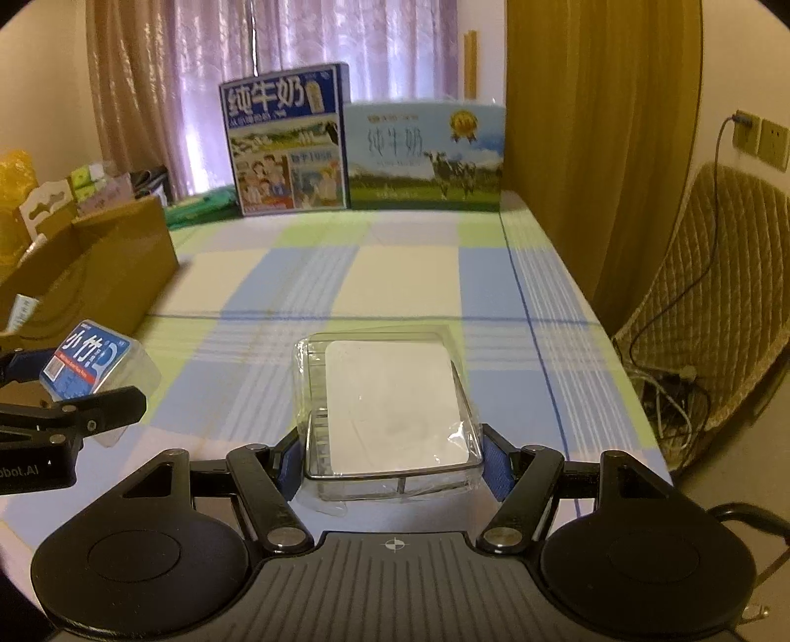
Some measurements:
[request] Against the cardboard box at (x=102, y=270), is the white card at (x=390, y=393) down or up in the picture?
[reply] down
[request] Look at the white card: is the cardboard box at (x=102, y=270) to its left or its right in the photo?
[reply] left
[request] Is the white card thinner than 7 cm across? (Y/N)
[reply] Y
